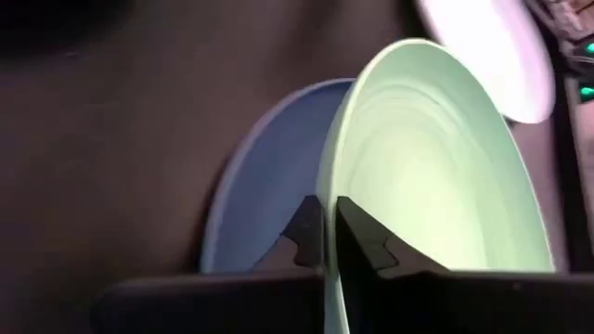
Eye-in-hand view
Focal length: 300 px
I'd like the distance from the camera to the blue plate at pixel [269, 176]. Report lengths in inches. Round it. -> 7 in.
Give me the range from the camera to point [462, 134]. Report lengths in inches. Round it. -> 8 in.
How far away does point [287, 248] sit from the point where this was shot (inches)? Round it. -> 3 in.
